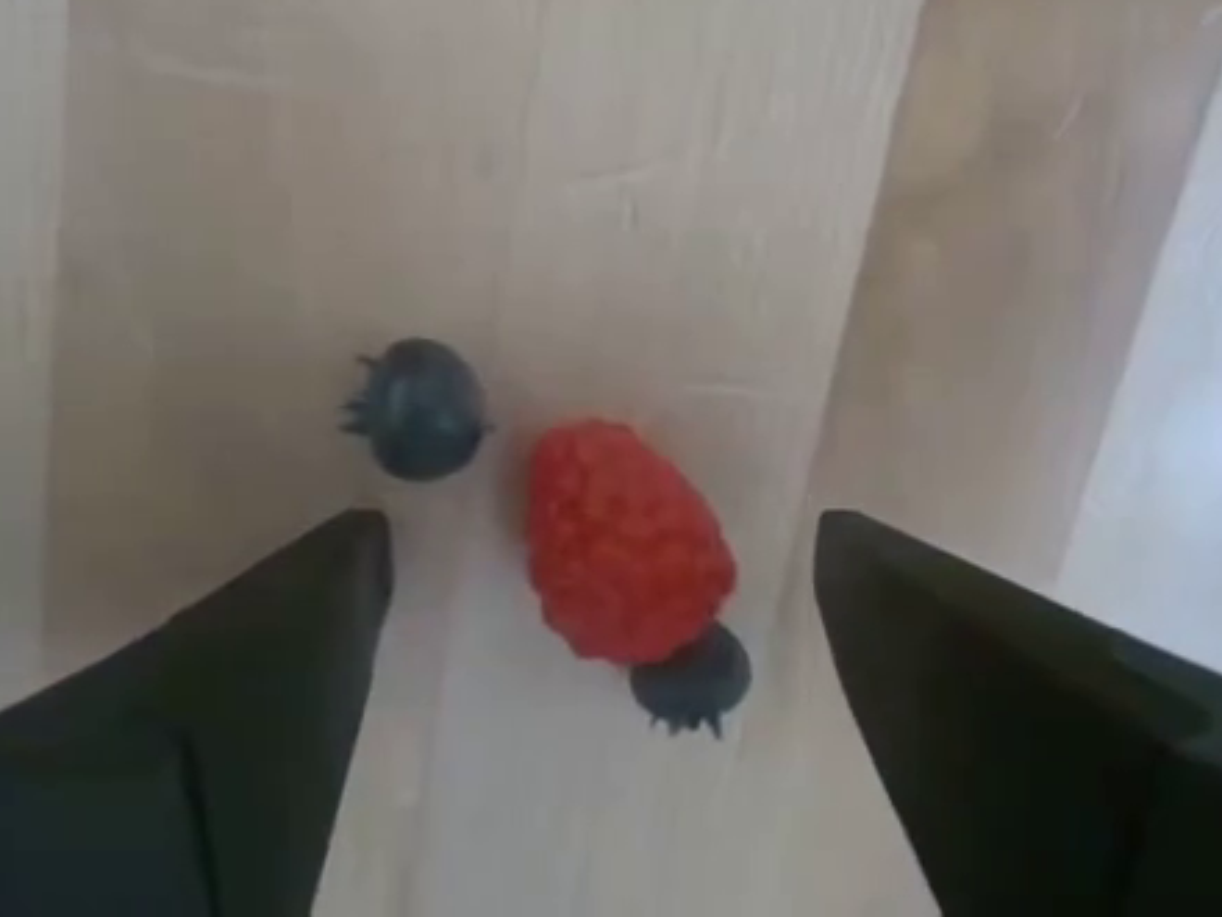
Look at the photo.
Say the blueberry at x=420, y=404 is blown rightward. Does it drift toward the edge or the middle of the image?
the middle
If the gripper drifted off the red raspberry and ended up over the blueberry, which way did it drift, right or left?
left
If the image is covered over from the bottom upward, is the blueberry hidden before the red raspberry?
no
